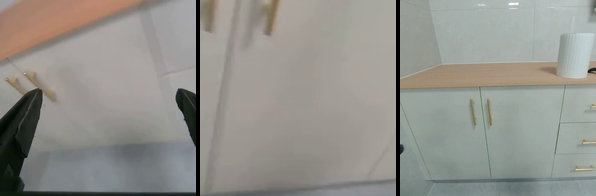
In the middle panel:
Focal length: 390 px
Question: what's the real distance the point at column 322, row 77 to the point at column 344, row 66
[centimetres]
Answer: The point at column 322, row 77 and the point at column 344, row 66 sit about 3.8 cm from each other.

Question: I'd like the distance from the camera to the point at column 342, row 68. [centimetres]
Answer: The point at column 342, row 68 lies at roughly 64.5 cm from the camera.

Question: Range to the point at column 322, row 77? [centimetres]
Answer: From where the picture was taken, the point at column 322, row 77 is about 64.5 cm away.

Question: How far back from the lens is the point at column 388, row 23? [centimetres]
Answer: The point at column 388, row 23 sits 60.4 cm from the camera.

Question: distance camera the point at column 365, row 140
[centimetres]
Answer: From where the picture was taken, the point at column 365, row 140 is about 82.0 cm away.

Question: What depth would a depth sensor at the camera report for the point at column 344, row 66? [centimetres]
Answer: The point at column 344, row 66 has a depth from the camera of 64.1 cm.

